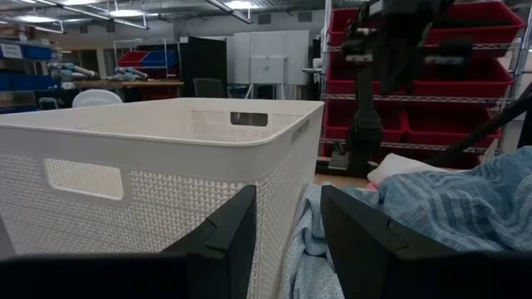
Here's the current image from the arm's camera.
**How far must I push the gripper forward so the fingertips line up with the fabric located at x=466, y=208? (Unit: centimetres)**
about 15.5 centimetres

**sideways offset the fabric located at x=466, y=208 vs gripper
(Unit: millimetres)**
205 millimetres right

